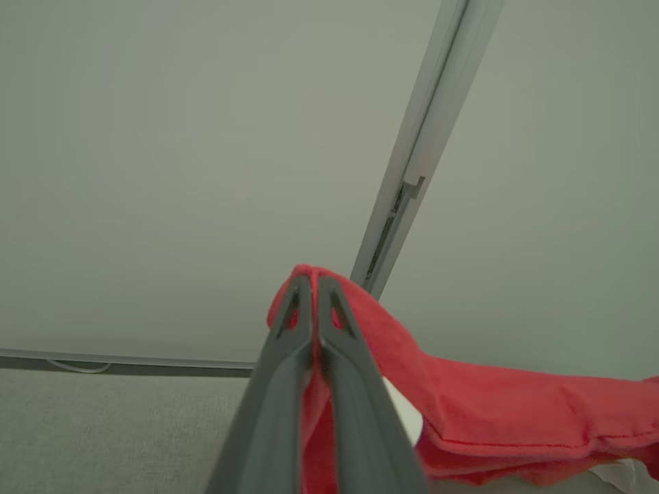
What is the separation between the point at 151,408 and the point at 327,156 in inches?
12.37

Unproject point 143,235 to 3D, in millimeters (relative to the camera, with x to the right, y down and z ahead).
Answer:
(-234, -14, 418)

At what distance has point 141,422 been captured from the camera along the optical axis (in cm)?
22.6

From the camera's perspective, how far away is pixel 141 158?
36.8 cm

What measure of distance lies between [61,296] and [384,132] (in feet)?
1.583

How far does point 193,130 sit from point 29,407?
0.937ft

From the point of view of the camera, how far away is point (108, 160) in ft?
1.190

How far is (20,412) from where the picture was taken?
21.0 cm

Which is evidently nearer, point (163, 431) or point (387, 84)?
point (163, 431)

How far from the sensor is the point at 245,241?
455 mm

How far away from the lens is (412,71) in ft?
1.258

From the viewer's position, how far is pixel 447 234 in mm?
511

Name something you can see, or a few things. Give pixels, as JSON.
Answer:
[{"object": "vertical post", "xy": [420, 158]}]

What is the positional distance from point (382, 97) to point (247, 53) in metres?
0.151

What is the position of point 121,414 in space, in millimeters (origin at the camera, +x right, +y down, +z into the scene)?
(-148, 120, 229)

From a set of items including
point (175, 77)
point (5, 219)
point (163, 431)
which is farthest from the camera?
point (5, 219)

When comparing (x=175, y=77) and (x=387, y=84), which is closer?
(x=175, y=77)

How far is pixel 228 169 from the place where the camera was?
394 millimetres
